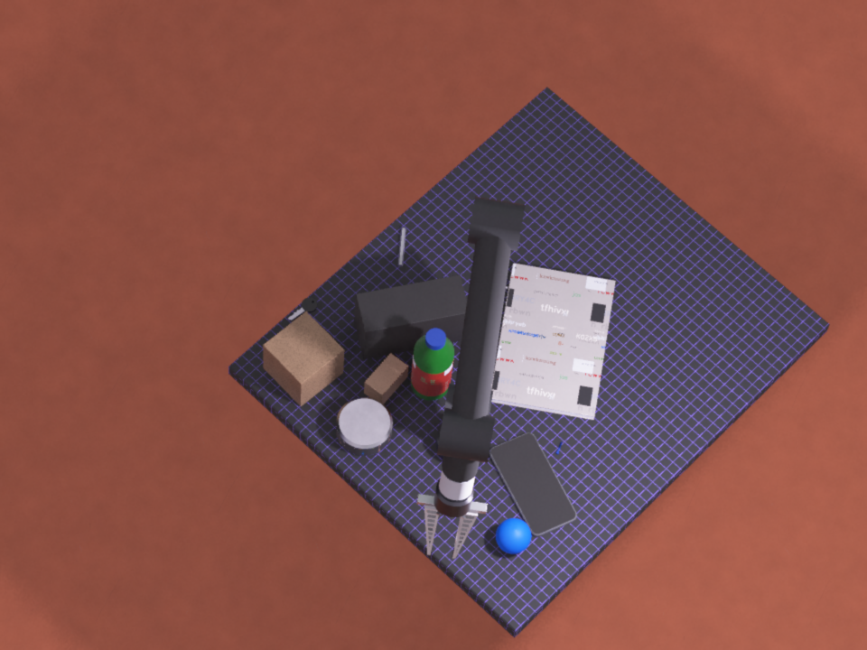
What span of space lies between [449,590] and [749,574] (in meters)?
0.546

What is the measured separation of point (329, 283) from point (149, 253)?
0.979m

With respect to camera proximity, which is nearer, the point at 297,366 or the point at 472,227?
the point at 472,227

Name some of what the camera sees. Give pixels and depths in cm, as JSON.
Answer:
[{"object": "can", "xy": [364, 426], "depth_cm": 392.9}, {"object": "book", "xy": [553, 341], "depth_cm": 403.4}]

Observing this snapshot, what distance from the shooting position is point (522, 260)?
410.8cm

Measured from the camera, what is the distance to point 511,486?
12.885ft

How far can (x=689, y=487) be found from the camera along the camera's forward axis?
4.815 m

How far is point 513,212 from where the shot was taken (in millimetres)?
3378

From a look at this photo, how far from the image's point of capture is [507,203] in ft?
11.124

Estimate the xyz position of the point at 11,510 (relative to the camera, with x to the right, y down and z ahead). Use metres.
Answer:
(-0.763, 0.335, 4.726)

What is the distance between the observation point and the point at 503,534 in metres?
3.851

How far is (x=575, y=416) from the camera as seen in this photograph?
3992 mm

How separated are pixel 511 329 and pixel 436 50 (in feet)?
4.262

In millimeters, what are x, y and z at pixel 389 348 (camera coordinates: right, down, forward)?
(-67, 35, 4001)

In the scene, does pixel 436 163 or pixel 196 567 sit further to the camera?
pixel 436 163

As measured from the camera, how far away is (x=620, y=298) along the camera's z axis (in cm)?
408.8

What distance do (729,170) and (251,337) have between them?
999mm

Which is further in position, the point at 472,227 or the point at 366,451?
the point at 366,451
